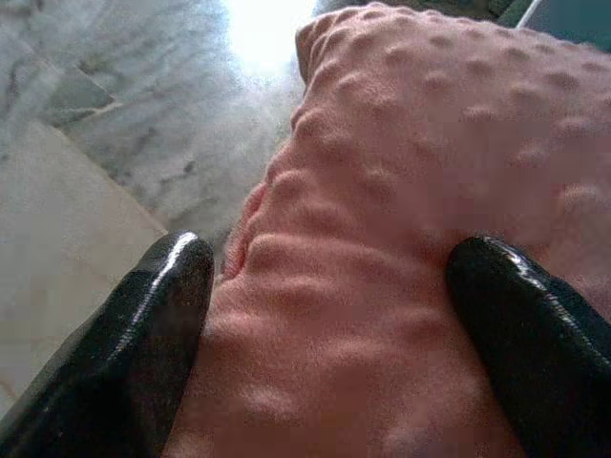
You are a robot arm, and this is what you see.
Comparing the surface at 359,291 and the surface at 98,256, the smaller distance from the camera belongs to the surface at 359,291.
The distance from the camera to the surface at 400,252 minus the distance to the surface at 582,315 comes out to 3.5 centimetres.
The surface at 52,154 and the surface at 35,295 sit about 20.8 centimetres from each other.
Seen from the camera, of the surface at 534,425 and the surface at 35,295 the further one is the surface at 35,295.
